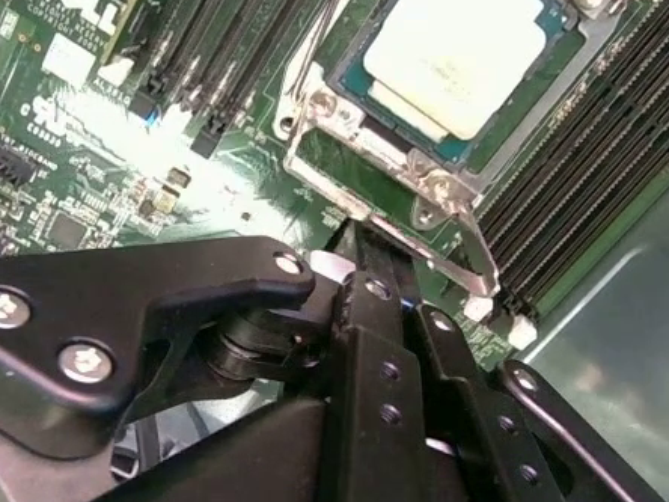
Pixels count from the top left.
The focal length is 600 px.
Of the spot at pixel column 627, row 466 and the spot at pixel column 610, row 299, the camera is farther from the spot at pixel column 610, row 299.
The spot at pixel column 250, row 119 is at a depth of 19.5 cm.
The image puts the spot at pixel column 467, row 389 at a depth of 10.4 cm.
The camera's distance to the motherboard socket at pixel column 452, row 44 is greater than its distance to the spot at pixel column 431, row 451 by 8.3 cm.
The spot at pixel column 494, row 241 has a depth from the camera of 21.1 cm.
The depth of the spot at pixel column 629, row 341 is 18.8 cm.
